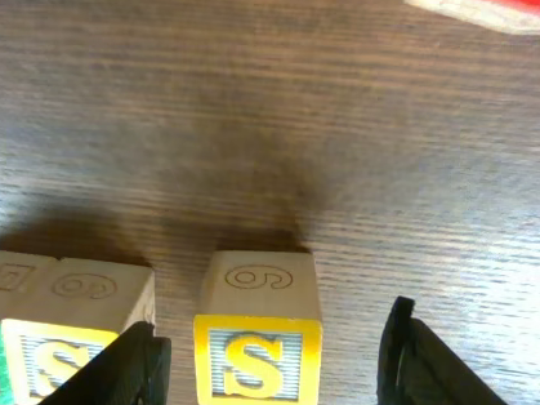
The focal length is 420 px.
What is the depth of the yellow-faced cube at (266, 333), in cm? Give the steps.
True size ~ 3.1 cm
Endpoints: (195, 333), (321, 333)
Size in the image = 321 - 195 = 126 px
Depth = focal length * true size / size in the image = 420 * 3.1 / 126 = 10.3 cm
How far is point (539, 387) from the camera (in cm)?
14.1
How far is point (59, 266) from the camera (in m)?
0.129
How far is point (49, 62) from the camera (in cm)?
11.4
